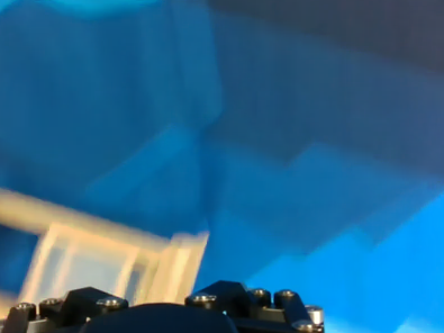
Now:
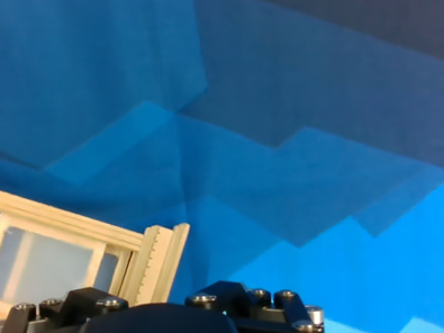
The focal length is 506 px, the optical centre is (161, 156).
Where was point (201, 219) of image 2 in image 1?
[220, 231]
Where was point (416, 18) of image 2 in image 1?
[421, 38]
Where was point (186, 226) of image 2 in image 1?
[205, 236]
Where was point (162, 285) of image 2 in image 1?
[184, 289]
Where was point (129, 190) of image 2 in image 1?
[155, 206]
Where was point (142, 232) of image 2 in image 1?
[167, 242]
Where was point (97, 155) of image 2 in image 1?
[125, 176]
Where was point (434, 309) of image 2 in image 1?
[440, 312]
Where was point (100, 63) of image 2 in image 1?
[126, 93]
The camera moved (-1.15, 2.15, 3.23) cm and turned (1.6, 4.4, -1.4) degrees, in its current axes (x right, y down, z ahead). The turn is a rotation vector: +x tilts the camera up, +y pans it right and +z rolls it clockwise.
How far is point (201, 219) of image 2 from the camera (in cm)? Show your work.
Match in image 1: (220, 231)
Lens distortion: small
Without the rotation = (220, 231) rotated by (-1.6, -4.4, 1.4) degrees = (179, 246)
Parallax in y = 246 − 219 = 27 px
Pixels from centre = 246 − 156 = 90 px
Depth = (focal length × move down − pixels from centre × move ahead) ÷ parallax = (506 × 2.15 − 90 × 3.23) ÷ 27 = (1087.9 − 290.7) ÷ 27 = 797.2 ÷ 27 = 29.5 cm
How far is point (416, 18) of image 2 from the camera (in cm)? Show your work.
Match in image 1: (421, 38)
Lens distortion: small
Without the rotation = (421, 38) rotated by (-1.6, -4.4, 1.4) degrees = (375, 62)
Parallax in y = 62 − 18 = 44 px
Pixels from centre = 62 − 156 = -94 px
Depth = (focal length × move down − pixels from centre × move ahead) ÷ parallax = (506 × 2.15 − (-94) × 3.23) ÷ 44 = (1087.9 − (-303.62)) ÷ 44 = 1391.52 ÷ 44 = 31.6 cm
